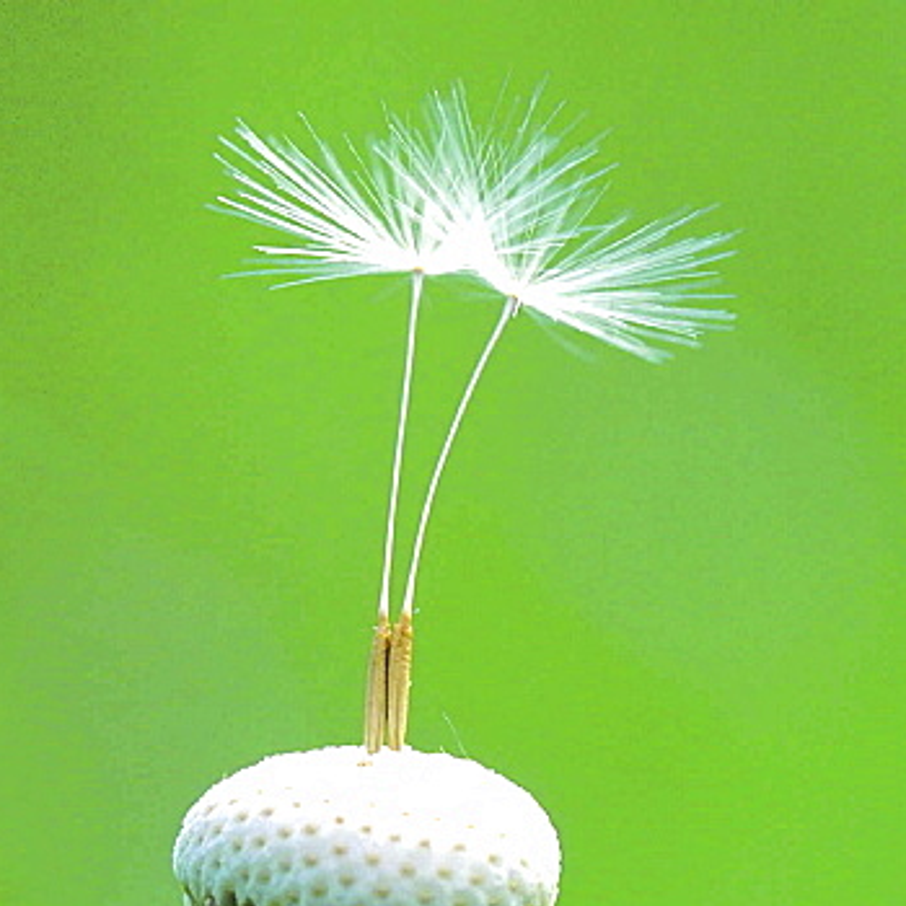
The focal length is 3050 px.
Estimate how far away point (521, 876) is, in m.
0.090
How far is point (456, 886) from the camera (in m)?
0.089
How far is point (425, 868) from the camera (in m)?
0.089
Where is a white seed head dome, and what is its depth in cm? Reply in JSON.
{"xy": [374, 847], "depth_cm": 8.9}
